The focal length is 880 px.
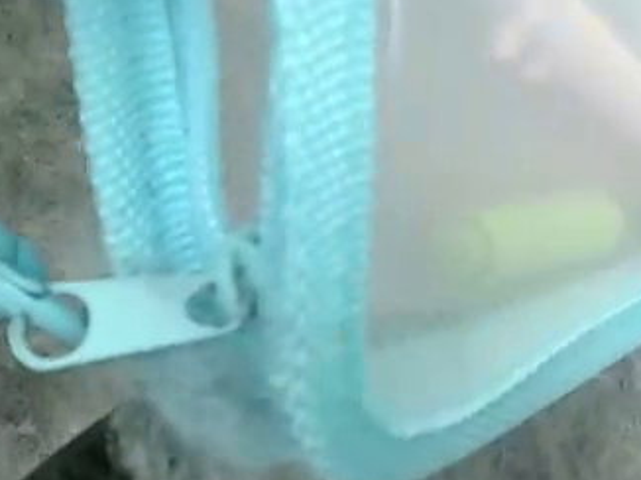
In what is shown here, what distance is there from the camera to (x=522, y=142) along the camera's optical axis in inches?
8.20

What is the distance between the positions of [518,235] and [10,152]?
0.11 meters

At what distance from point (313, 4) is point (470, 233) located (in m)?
0.12

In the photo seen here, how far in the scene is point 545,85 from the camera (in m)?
0.21

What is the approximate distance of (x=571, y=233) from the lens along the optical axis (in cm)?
21.1

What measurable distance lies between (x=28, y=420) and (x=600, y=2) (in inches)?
6.40

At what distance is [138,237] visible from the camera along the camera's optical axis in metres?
0.10

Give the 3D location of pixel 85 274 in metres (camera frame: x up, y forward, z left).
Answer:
(-0.007, 0.175, 0.046)

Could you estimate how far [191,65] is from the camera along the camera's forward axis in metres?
0.11

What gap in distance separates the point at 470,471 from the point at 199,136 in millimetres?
128

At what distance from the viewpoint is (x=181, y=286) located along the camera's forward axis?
99 millimetres

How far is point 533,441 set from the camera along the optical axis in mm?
209

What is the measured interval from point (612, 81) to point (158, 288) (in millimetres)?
156

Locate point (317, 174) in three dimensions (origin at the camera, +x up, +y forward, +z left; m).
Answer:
(0.007, 0.092, 0.000)

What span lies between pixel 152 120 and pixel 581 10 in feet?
0.47

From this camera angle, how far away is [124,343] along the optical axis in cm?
9.8

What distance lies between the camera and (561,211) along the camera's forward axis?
21.1cm

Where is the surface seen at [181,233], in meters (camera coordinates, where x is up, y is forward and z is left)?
(0.001, 0.101, 0.016)
